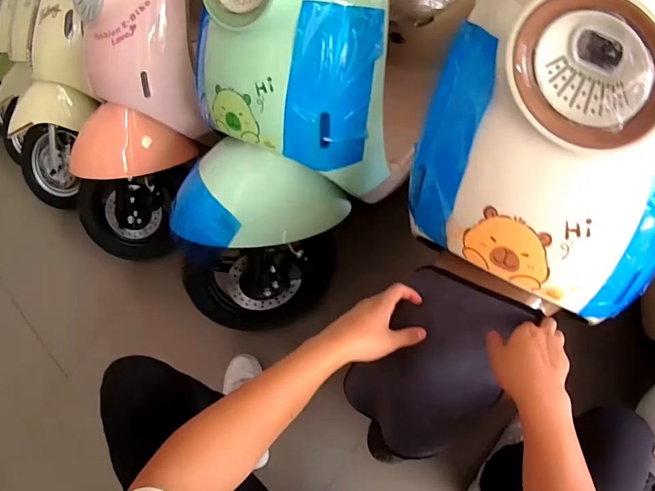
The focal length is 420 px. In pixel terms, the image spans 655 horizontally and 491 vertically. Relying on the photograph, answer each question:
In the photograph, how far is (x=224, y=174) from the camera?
814mm

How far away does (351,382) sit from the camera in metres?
0.68

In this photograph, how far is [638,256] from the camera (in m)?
0.40

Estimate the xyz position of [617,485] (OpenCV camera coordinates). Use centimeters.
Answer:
(33.5, 29.1, 35.5)

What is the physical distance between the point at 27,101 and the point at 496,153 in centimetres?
155.2

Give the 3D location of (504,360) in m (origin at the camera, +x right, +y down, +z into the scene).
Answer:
(0.192, 0.127, 0.423)

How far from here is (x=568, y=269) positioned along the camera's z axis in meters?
0.43

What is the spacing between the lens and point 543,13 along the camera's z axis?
12.38 inches

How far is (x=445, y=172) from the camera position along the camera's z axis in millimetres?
506

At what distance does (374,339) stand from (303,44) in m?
0.43

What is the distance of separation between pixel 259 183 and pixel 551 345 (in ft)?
1.94

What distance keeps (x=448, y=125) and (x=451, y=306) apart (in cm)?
24.9

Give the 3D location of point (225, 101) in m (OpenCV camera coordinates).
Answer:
(-0.179, -0.244, 0.681)

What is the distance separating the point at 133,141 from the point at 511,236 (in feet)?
3.25

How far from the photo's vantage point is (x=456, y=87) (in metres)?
0.46

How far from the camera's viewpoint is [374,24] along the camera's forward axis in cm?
58.7

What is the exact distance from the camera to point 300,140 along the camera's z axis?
67.7cm
